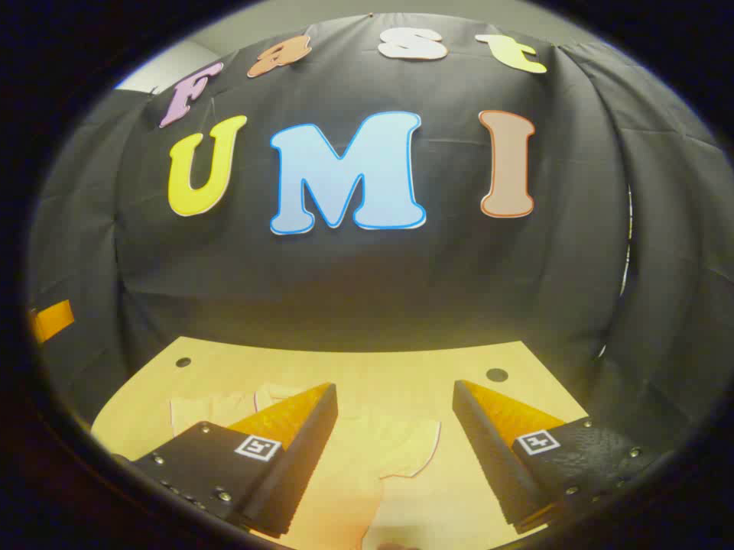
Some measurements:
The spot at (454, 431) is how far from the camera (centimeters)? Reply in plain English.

Relative to the camera, the spot at (454, 431) sits at a depth of 32.9 cm.

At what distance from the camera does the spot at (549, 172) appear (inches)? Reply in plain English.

The camera sees the spot at (549, 172) at a depth of 15.3 in.

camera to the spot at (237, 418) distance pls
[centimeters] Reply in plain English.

The camera sees the spot at (237, 418) at a depth of 35.4 cm.

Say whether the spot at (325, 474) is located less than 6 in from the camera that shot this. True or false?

false

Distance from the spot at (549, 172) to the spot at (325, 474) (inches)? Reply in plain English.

The distance of the spot at (325, 474) from the spot at (549, 172) is about 29.3 in.

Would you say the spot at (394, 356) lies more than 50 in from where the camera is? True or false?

false

